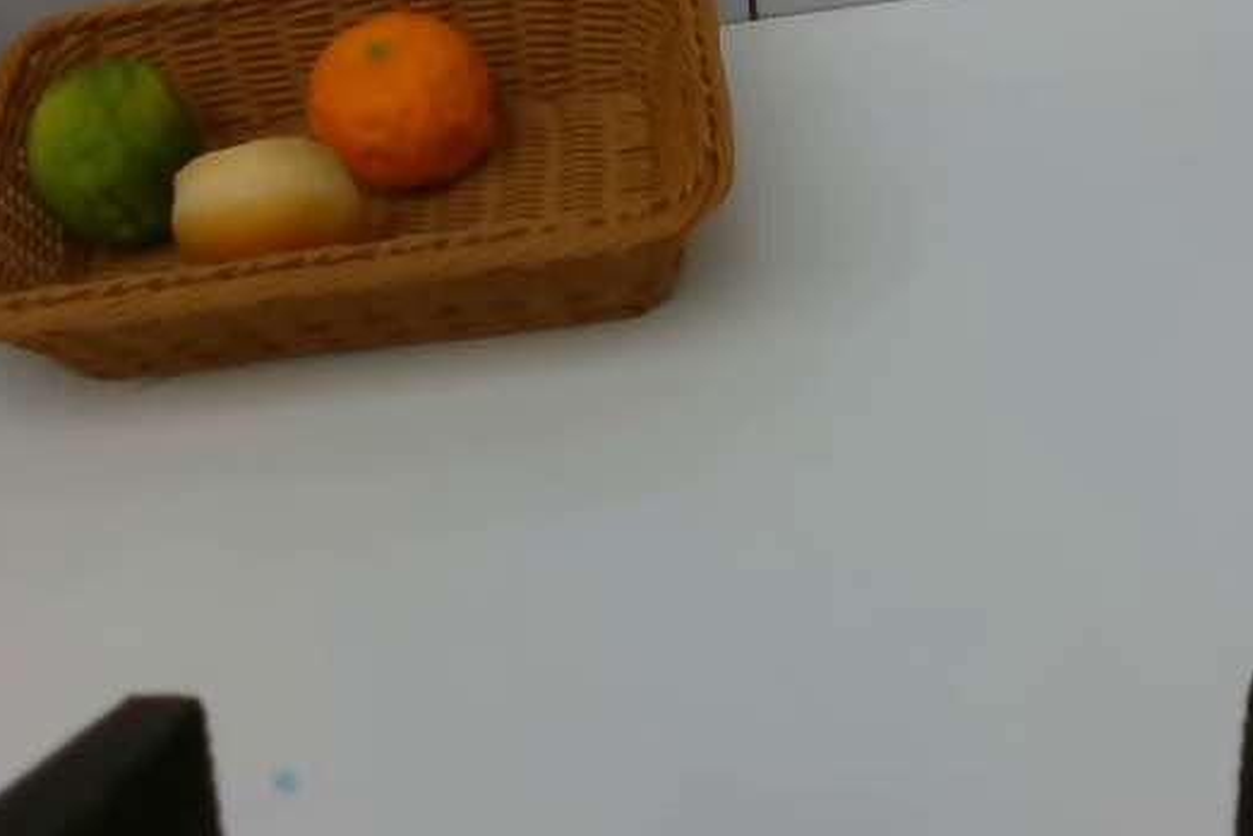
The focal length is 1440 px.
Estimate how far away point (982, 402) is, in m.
0.50
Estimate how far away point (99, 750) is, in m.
0.10
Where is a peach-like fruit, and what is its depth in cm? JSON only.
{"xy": [265, 198], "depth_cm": 50.5}
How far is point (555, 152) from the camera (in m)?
0.61
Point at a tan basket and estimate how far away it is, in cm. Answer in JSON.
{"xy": [392, 294], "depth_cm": 50.9}
